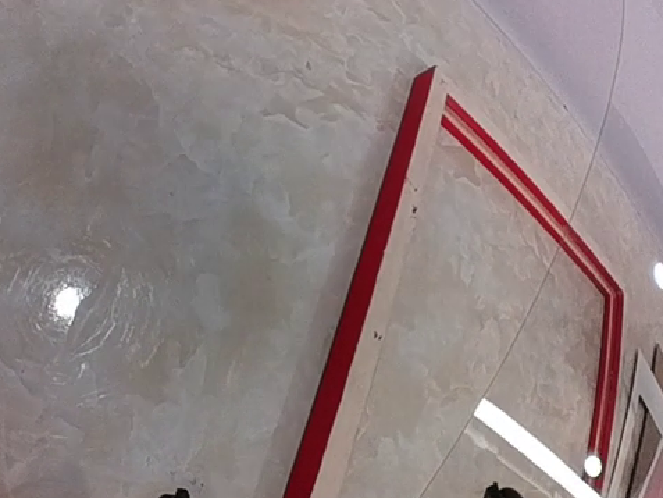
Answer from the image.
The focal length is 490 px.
**Question:** Estimate the true distance between the surface at column 656, row 273 and the surface at column 295, row 452. In cm, please.
**Answer:** 63.4 cm

**Question:** I'd like the distance from the camera to the surface at column 295, row 452. In cm, please.
**Answer:** 21.3 cm

**Question:** At what distance from the camera does the surface at column 92, row 444 appear? In cm, please.
**Answer:** 16.2 cm

**Question:** From this vantage point, how far off is the surface at column 647, row 92? In cm, please.
**Answer:** 45.8 cm

**Question:** So how far is the surface at column 92, row 444 from the surface at column 647, row 92? In cm, please.
**Answer:** 59.3 cm

**Question:** Compute the depth of the surface at column 647, row 123 in camera coordinates. In cm, please.
**Answer:** 49.2 cm

**Question:** what depth is the surface at column 656, row 273 at
In cm, please.
**Answer:** 60.9 cm

